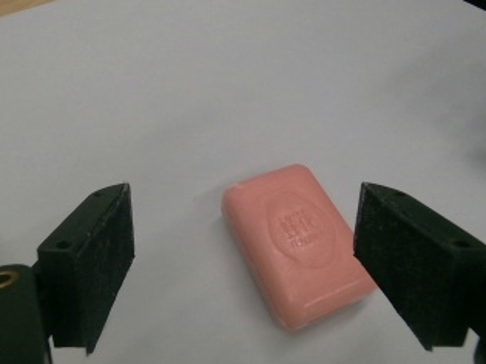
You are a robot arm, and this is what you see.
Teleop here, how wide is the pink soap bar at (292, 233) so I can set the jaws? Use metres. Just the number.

0.05

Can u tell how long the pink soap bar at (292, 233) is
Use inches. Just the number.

3

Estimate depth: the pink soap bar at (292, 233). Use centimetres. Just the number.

16

